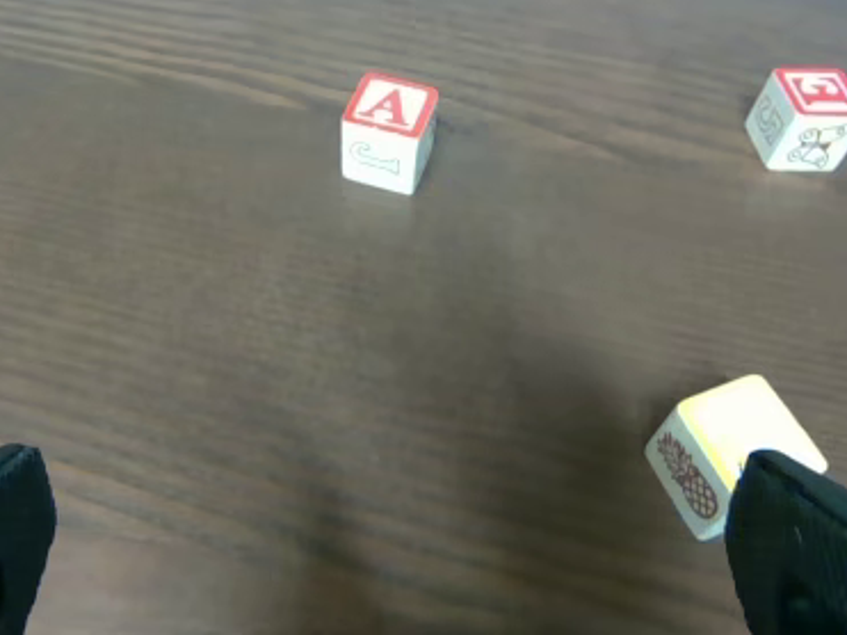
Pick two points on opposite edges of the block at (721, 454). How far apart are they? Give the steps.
True size ~ 4.1 cm
Edge pixels: (665, 490), (789, 413)
Apparent size = sqrt((789 - 665)**2 + (490 - 413)**2) = 146 px
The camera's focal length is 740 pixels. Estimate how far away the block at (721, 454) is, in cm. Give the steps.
Distance from the camera = focal length * true size / apparent size = 740 * 4.1 / 146 = 20.8 cm
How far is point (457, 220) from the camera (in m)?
0.283
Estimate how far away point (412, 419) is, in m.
0.230
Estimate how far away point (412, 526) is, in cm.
20.9
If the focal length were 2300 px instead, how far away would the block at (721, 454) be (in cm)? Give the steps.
Distance from the camera = focal length * true size / apparent size = 2300 * 4.1 / 146 = 64.6 cm
